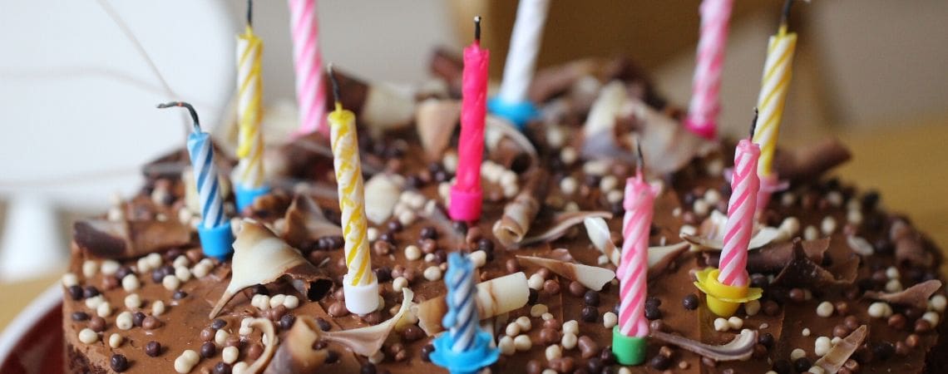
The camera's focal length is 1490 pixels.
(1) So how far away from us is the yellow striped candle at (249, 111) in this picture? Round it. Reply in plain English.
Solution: The z-distance from the camera to the yellow striped candle at (249, 111) is 37 cm.
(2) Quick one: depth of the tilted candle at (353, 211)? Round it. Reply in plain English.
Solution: The depth at the tilted candle at (353, 211) is 32 cm.
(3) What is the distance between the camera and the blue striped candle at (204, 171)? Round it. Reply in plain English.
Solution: The blue striped candle at (204, 171) is at a depth of 34 cm.
